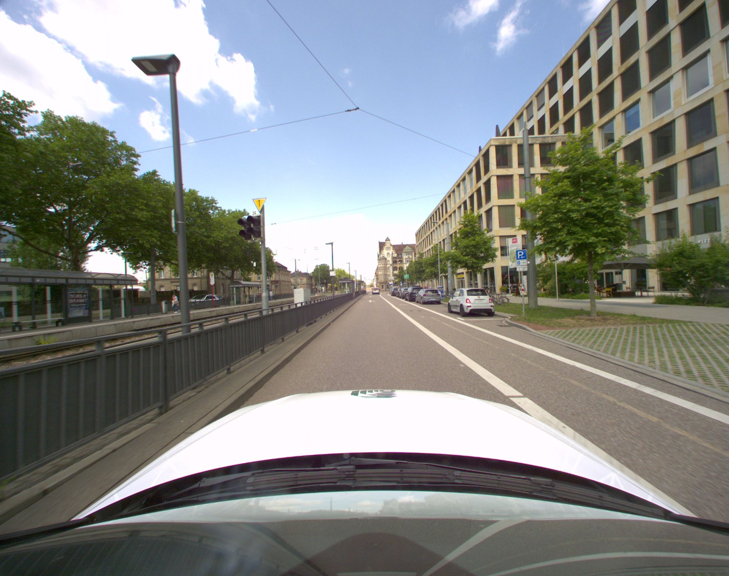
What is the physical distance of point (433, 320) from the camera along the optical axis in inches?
503

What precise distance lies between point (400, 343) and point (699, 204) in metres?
30.5

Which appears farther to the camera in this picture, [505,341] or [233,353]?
[505,341]

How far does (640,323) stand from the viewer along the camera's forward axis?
378 inches

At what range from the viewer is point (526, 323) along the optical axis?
1068cm

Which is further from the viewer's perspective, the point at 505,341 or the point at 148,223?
the point at 148,223

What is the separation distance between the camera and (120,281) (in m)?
17.0

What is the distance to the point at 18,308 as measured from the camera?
1348 cm

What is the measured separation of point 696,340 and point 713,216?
2457cm

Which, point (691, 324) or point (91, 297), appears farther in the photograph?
point (91, 297)

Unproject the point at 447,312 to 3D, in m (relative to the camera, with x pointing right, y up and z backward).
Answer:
(4.70, -1.59, -16.53)

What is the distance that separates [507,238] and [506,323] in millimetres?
19470

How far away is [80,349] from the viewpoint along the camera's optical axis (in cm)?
1002

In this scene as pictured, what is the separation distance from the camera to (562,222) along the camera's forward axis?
10662 millimetres

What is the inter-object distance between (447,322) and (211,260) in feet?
145

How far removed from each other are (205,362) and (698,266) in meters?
19.8

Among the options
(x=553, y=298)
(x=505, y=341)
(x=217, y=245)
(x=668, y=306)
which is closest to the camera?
(x=505, y=341)

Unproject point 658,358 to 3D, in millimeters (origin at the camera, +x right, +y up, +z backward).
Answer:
(5770, -1417, -5443)

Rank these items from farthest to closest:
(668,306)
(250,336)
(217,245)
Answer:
(217,245) > (668,306) > (250,336)

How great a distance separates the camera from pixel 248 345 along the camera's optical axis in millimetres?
5351

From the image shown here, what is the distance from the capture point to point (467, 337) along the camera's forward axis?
835cm

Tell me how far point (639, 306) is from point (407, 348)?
14.8 m

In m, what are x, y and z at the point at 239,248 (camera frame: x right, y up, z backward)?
(-22.06, 6.27, -46.25)
